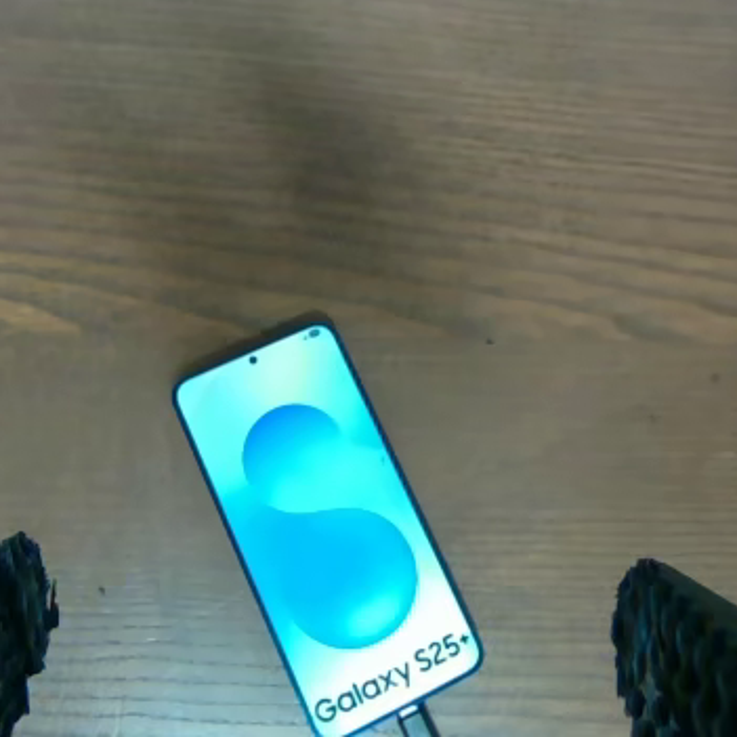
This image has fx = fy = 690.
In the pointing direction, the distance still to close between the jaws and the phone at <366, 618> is 0.13 meters.
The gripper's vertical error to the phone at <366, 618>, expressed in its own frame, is 0.14 meters down.
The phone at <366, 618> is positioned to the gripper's right.
